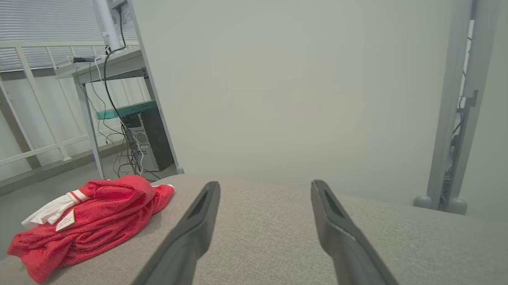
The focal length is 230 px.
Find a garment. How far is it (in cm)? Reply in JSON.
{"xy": [94, 217], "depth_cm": 30.8}
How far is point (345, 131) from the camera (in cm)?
60.5
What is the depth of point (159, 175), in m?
1.439
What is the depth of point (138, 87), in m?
2.126
